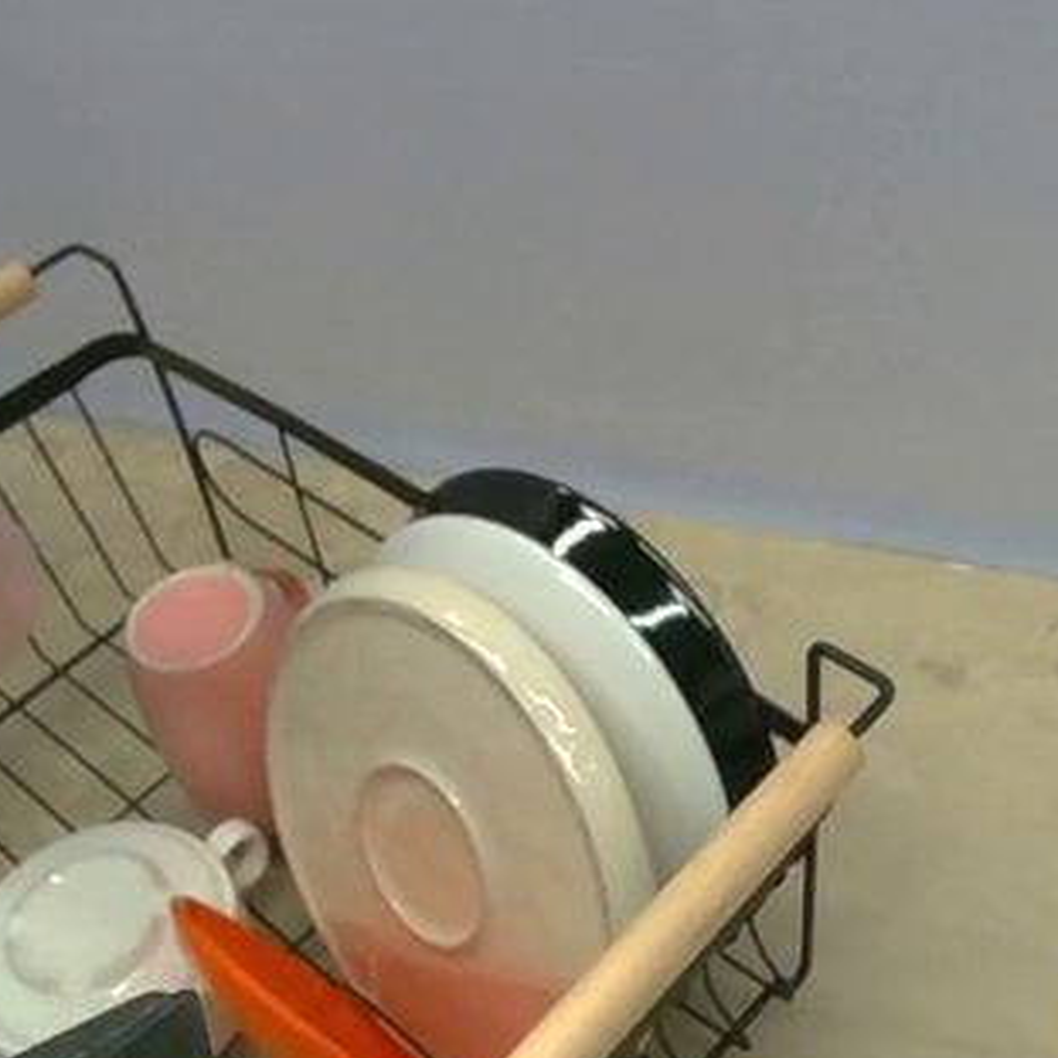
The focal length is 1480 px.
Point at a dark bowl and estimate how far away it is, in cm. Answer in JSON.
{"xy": [532, 501], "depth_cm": 51.6}
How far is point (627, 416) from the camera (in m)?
0.770
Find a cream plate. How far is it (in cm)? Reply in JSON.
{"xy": [450, 787], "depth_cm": 51.3}
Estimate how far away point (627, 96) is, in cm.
63.1
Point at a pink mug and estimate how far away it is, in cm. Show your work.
Position in the image: (209, 620)
Endpoints: (187, 797), (224, 565)
Span in pixels = √((224 - 187)² + (797 - 565)²) = 235 px
Actual span ≈ 10.2 cm
Depth = focal length × actual span / span in pixels = 1480 × 10.2 / 235 = 64.2 cm
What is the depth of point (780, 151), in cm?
62.3
